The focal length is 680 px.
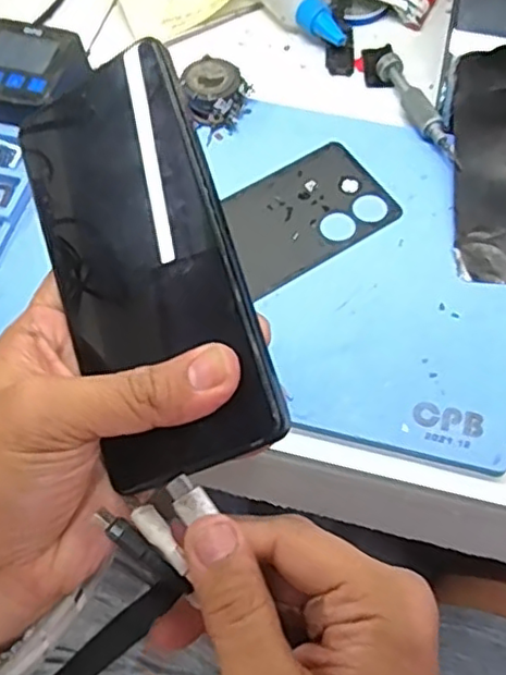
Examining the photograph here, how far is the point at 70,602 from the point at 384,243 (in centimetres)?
26.5

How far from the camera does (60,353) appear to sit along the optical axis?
26.6 cm

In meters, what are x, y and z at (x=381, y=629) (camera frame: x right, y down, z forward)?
(0.040, 0.092, 0.208)

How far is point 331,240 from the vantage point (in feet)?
1.35

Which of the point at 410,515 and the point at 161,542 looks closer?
the point at 161,542

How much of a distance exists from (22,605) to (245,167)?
29.5cm

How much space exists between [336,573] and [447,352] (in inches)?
7.32

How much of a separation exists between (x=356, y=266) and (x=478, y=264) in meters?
0.07

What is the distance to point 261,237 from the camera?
1.359 ft

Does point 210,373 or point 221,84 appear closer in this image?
point 210,373

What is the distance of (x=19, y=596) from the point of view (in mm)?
242

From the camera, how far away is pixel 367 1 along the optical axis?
1.672 feet

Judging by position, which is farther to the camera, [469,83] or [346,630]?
[469,83]

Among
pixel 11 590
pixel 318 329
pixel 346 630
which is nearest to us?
pixel 346 630

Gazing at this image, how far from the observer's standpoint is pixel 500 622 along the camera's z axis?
49.8 centimetres

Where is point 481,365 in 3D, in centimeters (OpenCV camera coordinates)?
(12.7, 1.5, 37.0)

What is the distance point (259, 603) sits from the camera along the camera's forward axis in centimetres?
21.6

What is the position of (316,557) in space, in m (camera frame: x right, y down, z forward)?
(0.022, 0.075, 0.228)

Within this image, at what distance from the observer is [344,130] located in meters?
0.45

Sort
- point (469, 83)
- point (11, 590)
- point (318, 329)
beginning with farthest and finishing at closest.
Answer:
point (469, 83) → point (318, 329) → point (11, 590)

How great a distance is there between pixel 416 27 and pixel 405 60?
0.128 ft

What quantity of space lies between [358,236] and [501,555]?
221 mm

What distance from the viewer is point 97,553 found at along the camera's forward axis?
0.25 meters
